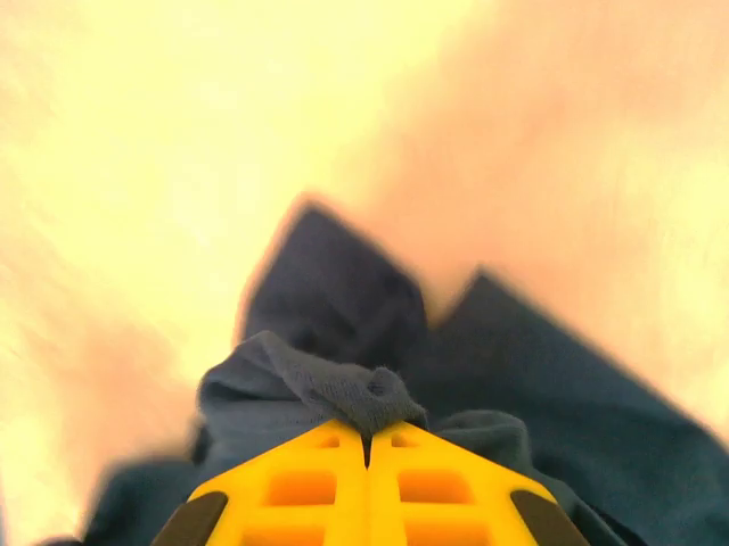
depth of the surface at (x=59, y=279): 383mm
distance camera to the surface at (x=452, y=287): 218mm
lens-to-surface at (x=261, y=292) distance: 276mm
direct distance the surface at (x=543, y=400)–the surface at (x=452, y=287): 66mm
distance from the surface at (x=398, y=63) to the surface at (x=390, y=284): 111mm
the surface at (x=390, y=284) observed depth: 233mm
range delta the surface at (x=322, y=23) minus the surface at (x=543, y=400): 38mm
